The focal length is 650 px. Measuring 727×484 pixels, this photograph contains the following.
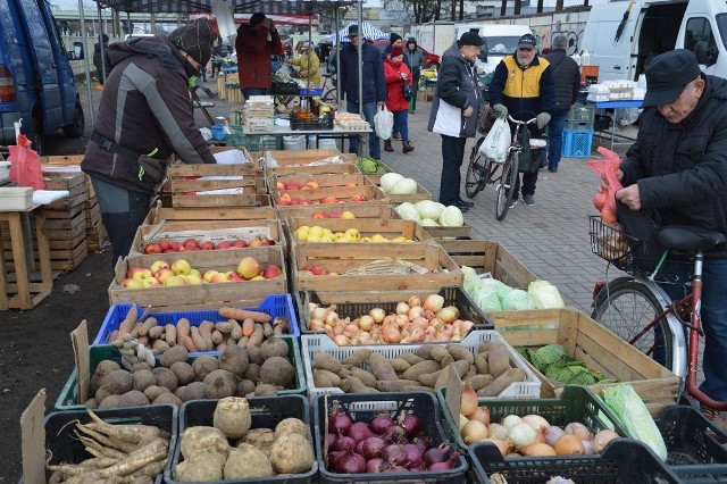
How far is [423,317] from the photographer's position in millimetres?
3861

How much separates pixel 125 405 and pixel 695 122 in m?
3.04

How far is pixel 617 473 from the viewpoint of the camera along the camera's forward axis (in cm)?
236

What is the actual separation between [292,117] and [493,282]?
5609mm

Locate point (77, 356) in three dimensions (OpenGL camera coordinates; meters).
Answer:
(-1.23, -0.49, -2.79)

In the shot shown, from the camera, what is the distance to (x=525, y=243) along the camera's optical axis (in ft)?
24.8

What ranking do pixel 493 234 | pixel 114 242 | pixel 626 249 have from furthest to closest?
pixel 493 234
pixel 114 242
pixel 626 249

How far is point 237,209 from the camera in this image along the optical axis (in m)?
5.51

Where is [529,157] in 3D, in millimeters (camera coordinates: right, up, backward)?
(2144, 1090, -8359)

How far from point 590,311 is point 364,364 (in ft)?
9.58

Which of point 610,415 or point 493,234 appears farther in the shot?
point 493,234

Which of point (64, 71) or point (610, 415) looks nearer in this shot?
point (610, 415)

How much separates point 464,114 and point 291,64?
18.9 meters

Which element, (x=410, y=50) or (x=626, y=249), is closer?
(x=626, y=249)

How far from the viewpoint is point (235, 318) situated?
366 cm

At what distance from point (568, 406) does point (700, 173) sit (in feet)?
4.47

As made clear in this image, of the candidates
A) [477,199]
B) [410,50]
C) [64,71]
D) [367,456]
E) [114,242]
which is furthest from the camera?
[410,50]

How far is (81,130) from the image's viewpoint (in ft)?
44.1

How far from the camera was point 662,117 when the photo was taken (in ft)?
11.6

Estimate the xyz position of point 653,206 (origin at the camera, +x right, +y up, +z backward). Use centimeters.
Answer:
(149, 18, -333)

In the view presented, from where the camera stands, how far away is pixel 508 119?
836cm

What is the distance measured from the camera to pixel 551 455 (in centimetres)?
253

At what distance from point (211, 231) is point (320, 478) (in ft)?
10.4
